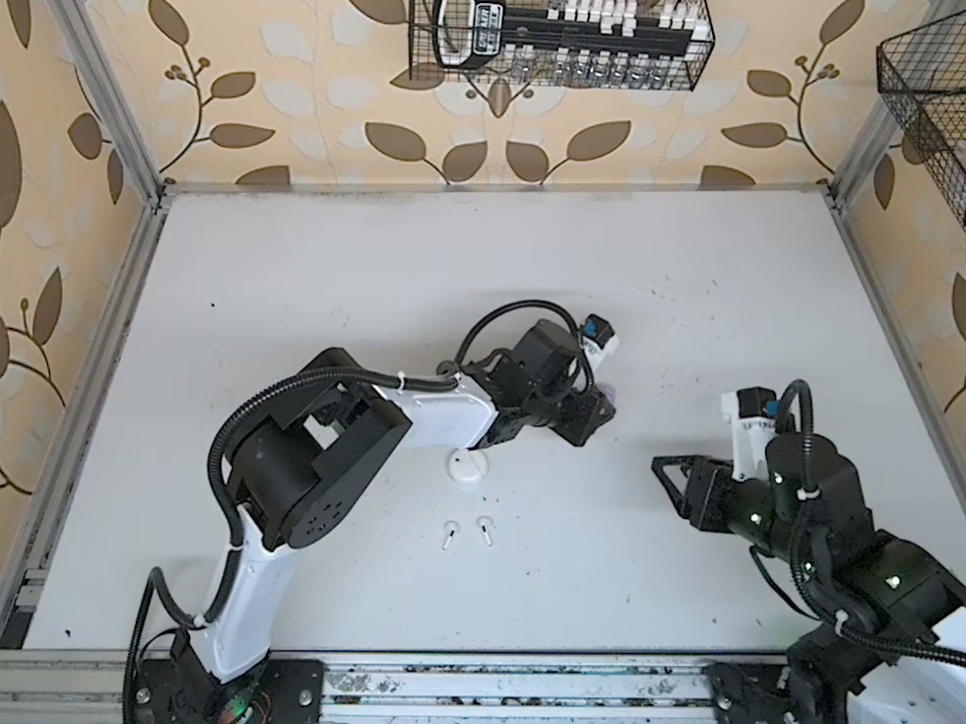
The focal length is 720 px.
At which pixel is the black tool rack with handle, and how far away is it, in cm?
(474, 24), 84.7 cm
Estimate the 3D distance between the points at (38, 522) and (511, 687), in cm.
62.3
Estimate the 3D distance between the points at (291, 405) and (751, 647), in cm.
59.6
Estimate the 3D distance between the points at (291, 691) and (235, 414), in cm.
43.2
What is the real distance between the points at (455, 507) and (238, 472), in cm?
40.3
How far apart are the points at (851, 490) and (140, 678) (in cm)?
71.8
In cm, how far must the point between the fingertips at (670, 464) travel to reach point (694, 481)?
8.7
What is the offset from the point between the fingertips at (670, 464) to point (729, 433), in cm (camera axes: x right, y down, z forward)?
3.4, -5.3, -8.2
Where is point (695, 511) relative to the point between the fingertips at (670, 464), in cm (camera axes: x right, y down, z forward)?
-0.7, 1.6, -10.6
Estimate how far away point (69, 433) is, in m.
1.002
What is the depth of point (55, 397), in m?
1.007
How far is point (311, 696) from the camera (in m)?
0.751
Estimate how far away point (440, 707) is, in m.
0.760
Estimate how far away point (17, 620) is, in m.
0.832
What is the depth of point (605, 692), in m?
0.763
